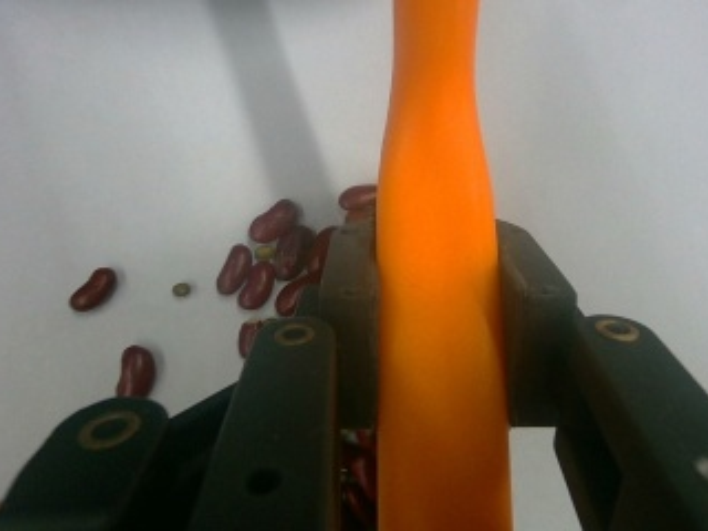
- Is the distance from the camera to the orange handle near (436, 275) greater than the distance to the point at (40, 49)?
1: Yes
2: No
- 2
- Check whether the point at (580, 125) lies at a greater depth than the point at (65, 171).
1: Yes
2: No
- 1
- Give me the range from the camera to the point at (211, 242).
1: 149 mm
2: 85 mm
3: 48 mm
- 1
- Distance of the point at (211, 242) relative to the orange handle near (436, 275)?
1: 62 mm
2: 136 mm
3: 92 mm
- 3
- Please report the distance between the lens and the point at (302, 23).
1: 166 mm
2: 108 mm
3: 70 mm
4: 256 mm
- 1
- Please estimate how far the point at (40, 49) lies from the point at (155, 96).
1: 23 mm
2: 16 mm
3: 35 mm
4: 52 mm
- 3
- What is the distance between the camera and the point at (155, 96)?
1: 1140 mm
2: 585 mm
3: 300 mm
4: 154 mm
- 4
